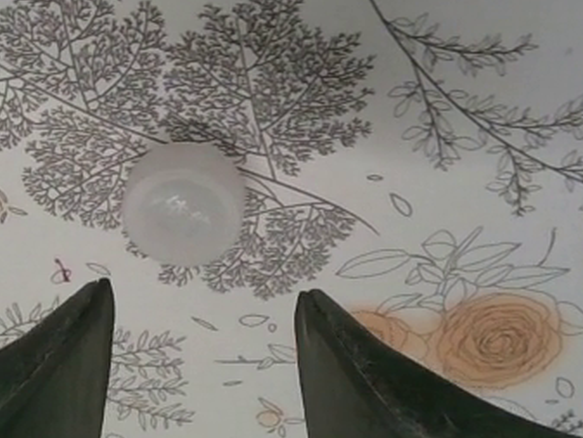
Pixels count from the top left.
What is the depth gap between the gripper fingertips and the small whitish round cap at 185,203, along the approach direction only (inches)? 1.3
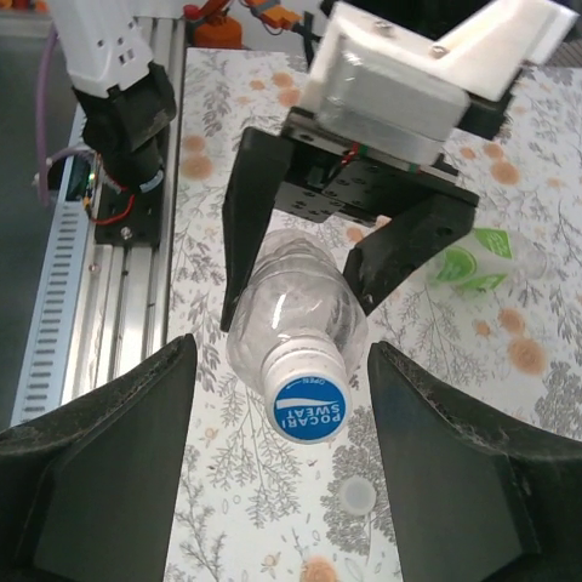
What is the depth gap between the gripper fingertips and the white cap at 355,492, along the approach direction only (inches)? 2.1
